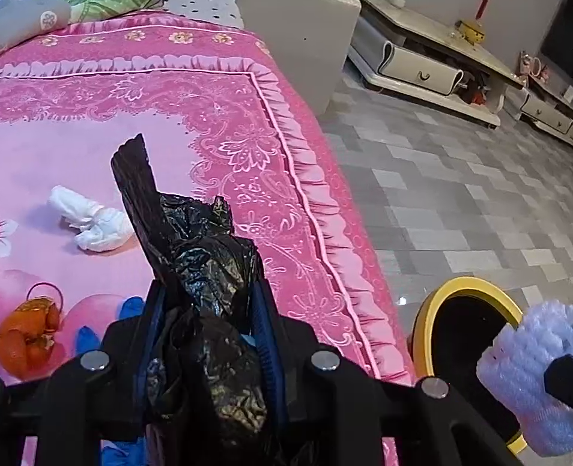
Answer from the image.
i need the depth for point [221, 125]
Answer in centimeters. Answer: 45.8 cm
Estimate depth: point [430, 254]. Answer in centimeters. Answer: 125.5 cm
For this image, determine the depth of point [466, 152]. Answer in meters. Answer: 1.952 m
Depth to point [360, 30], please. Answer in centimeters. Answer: 203.3 cm
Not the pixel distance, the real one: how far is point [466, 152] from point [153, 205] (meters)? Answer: 2.195 m
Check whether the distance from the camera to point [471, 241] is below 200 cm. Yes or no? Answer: yes
